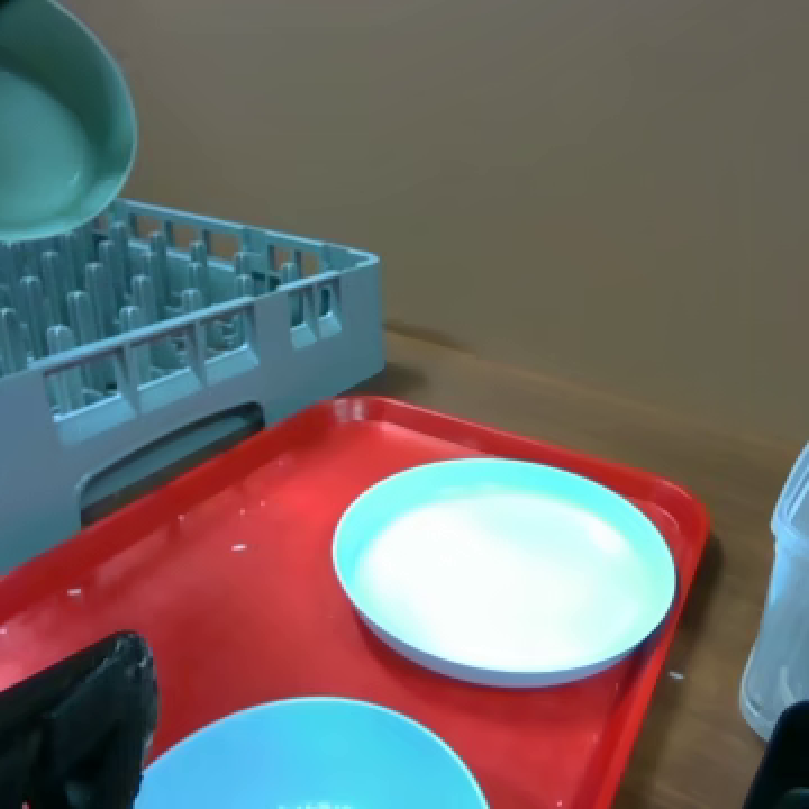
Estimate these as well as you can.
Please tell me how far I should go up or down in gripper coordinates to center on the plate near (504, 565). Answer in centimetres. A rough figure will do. 18 down
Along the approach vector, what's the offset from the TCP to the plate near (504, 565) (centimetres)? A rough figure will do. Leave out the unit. 26
